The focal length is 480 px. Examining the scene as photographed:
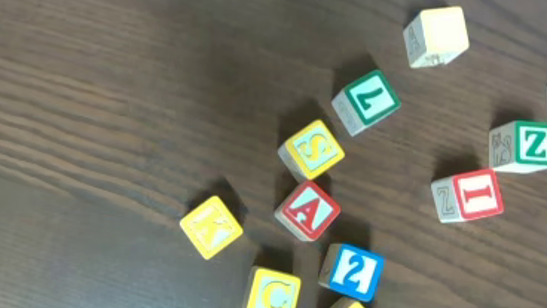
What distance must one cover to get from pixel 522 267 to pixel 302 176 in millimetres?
178

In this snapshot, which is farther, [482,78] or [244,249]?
[482,78]

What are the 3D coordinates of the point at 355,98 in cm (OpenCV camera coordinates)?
(5.3, -3.6, 33.0)

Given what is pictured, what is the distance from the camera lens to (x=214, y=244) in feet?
0.979

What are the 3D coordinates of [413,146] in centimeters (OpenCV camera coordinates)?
(10.1, -0.5, 36.3)

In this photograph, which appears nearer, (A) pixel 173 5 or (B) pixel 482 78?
(A) pixel 173 5

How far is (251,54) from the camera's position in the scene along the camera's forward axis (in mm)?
357

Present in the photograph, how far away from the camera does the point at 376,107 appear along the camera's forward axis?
0.331 metres

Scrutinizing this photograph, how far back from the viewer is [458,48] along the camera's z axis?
34.8cm

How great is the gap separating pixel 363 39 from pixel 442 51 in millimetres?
57

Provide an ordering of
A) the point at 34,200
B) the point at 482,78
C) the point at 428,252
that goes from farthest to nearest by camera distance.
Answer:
the point at 482,78
the point at 428,252
the point at 34,200

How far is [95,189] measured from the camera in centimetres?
32.2

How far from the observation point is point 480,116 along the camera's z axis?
1.230ft

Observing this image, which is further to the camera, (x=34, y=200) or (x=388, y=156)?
(x=388, y=156)

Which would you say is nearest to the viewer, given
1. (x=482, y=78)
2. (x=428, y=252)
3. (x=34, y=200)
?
(x=34, y=200)

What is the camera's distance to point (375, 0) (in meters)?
0.379

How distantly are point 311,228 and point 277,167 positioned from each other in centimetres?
5.6

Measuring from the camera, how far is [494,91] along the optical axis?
380 mm

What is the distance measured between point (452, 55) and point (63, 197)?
288mm

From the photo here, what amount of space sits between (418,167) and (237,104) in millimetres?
138

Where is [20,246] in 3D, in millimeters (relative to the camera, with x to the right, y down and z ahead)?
(-172, 62, 308)

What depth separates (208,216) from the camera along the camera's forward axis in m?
0.301

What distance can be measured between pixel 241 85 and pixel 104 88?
0.097 metres
